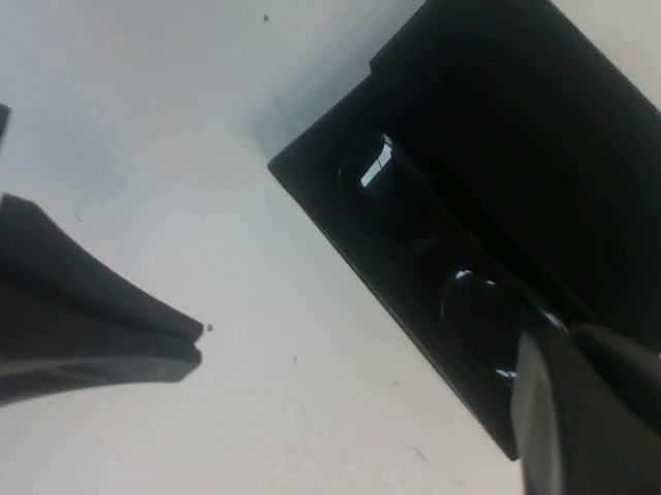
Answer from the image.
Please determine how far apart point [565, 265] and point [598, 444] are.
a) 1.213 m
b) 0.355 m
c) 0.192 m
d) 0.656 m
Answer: c)
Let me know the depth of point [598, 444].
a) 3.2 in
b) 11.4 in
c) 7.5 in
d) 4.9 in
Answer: a)
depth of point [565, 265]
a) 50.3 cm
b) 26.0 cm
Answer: b)
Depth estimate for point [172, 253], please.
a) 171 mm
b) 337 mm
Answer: b)
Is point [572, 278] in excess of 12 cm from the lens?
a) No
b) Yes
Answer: b)
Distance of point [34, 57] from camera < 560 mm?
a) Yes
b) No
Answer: a)
